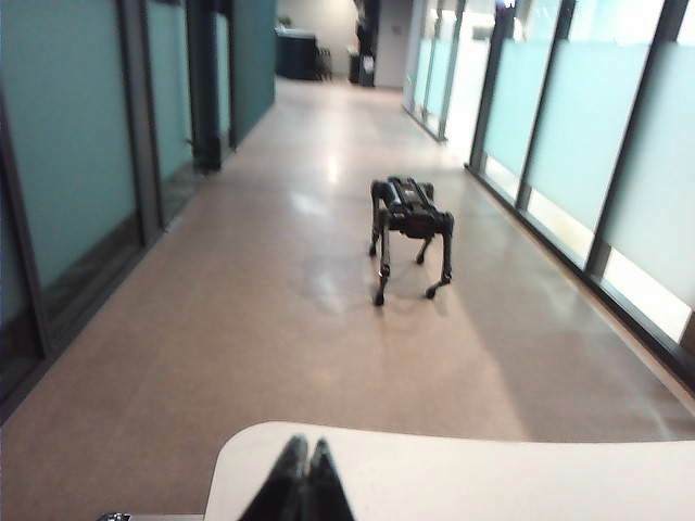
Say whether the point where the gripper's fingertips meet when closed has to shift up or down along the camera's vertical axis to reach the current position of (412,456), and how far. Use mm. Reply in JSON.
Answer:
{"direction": "down", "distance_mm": 132}

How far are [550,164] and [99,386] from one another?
9.070ft

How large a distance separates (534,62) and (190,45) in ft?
7.65

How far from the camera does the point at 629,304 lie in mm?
2308

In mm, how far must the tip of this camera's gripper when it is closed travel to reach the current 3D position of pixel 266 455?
353

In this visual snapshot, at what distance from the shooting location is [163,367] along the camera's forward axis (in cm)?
172.4

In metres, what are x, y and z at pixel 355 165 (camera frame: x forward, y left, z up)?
(4.591, 0.010, 0.900)

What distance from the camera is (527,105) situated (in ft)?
11.57

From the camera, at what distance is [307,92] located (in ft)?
25.64

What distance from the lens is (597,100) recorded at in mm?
2626

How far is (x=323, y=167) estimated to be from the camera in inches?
173.81

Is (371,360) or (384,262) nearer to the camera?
(371,360)

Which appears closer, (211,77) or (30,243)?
(30,243)

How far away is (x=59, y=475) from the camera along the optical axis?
128.5cm

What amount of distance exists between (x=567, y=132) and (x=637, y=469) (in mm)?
2840

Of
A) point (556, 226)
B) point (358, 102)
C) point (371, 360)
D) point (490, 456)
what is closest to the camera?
point (490, 456)

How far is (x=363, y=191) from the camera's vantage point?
12.618 ft

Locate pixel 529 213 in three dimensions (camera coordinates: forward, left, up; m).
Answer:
(3.468, -1.212, 0.342)

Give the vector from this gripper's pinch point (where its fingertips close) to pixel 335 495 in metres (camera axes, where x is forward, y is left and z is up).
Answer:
(-0.015, -0.006, 0.000)

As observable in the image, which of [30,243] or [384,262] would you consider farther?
[384,262]

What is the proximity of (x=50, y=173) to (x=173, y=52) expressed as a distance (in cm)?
153.1

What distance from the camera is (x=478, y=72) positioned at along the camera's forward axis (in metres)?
4.67

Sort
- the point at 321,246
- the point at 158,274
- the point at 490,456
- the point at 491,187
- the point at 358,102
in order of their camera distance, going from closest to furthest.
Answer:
the point at 490,456
the point at 158,274
the point at 321,246
the point at 491,187
the point at 358,102

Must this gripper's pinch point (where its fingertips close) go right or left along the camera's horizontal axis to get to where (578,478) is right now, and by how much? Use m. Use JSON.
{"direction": "right", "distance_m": 0.199}

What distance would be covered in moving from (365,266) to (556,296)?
3.193ft

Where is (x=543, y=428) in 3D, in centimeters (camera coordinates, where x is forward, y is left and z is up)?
(159.1, -60.0, -53.4)

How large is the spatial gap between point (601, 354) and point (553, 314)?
0.32 meters
